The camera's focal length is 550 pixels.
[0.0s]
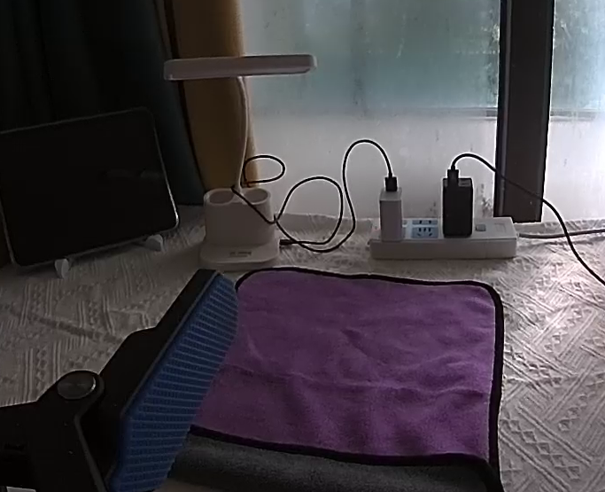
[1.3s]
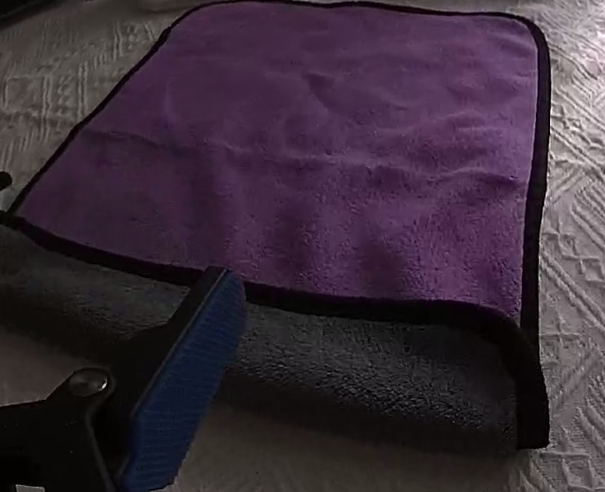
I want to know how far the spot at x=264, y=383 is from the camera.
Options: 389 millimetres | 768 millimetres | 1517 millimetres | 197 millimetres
197 millimetres
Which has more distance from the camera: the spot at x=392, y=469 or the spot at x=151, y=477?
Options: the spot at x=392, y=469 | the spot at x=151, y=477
the spot at x=392, y=469
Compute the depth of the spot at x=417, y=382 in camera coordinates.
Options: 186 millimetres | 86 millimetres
186 millimetres
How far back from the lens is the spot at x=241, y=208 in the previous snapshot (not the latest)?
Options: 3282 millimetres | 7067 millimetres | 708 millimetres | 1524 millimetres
708 millimetres
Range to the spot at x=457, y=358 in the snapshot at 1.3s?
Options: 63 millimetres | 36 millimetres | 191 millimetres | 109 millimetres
191 millimetres
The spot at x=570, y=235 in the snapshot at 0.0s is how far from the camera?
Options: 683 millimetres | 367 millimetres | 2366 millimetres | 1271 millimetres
683 millimetres
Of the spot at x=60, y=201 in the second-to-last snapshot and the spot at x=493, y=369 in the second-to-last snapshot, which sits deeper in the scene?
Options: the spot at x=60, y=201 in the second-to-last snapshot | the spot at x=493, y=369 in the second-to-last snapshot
the spot at x=60, y=201 in the second-to-last snapshot
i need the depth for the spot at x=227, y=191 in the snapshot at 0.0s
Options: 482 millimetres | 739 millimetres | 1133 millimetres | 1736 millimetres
739 millimetres
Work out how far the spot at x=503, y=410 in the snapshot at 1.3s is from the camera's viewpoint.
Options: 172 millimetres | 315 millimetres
172 millimetres
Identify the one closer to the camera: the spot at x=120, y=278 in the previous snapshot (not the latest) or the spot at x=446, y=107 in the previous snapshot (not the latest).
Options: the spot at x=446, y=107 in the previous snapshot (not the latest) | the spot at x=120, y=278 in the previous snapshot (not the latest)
the spot at x=120, y=278 in the previous snapshot (not the latest)
